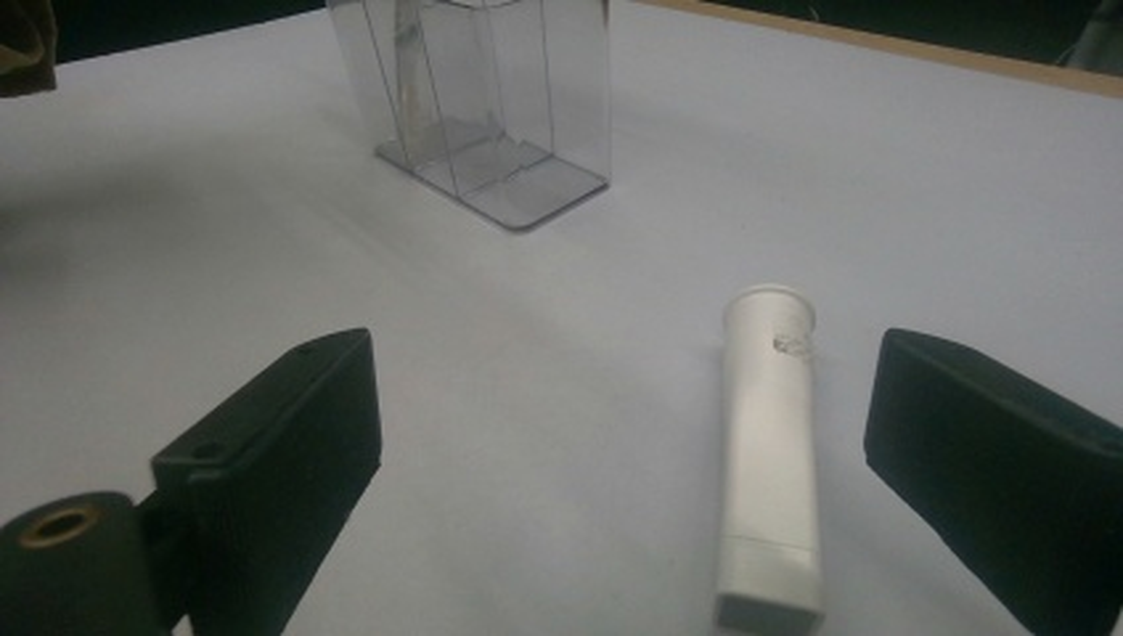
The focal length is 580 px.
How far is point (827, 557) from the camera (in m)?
0.132
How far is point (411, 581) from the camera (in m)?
0.134
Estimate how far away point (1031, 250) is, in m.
0.212
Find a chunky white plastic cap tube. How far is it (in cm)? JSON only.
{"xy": [769, 576], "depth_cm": 11.0}
